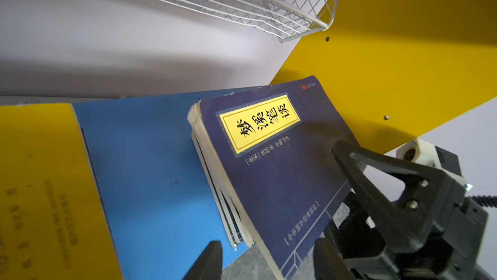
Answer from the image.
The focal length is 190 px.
**Question:** Determine if the blue board near (164, 218) is positioned left of the end effector.
A) Yes
B) No
**Answer:** A

**Question:** In a straight line, how far is the book near (267, 132) from the fingertips?
A) 10 centimetres
B) 7 centimetres
**Answer:** A

**Question:** Project the fingertip-to-blue board near (164, 218) vector onto the approach axis: how long is it?
A) 18 centimetres
B) 29 centimetres
C) 7 centimetres
D) 11 centimetres
**Answer:** C

